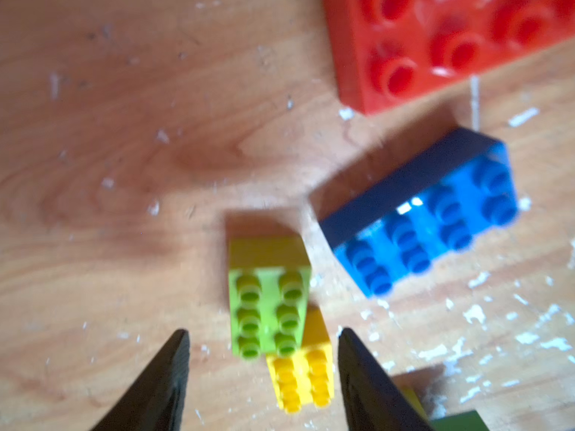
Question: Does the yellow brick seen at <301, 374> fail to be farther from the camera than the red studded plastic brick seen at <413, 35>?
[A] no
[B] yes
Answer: A

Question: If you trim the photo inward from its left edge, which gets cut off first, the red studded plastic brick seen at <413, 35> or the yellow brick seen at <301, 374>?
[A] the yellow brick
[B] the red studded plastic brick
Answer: A

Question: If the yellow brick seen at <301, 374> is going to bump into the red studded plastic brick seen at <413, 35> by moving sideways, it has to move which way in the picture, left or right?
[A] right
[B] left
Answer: A

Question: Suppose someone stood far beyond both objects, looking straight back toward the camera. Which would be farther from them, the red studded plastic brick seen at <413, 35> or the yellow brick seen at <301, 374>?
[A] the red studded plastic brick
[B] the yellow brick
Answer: A

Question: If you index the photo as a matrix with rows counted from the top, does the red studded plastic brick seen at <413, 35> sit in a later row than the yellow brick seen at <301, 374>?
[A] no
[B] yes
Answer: A

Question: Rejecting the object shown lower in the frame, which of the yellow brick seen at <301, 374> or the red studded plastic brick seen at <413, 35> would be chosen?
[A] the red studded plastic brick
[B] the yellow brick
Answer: A

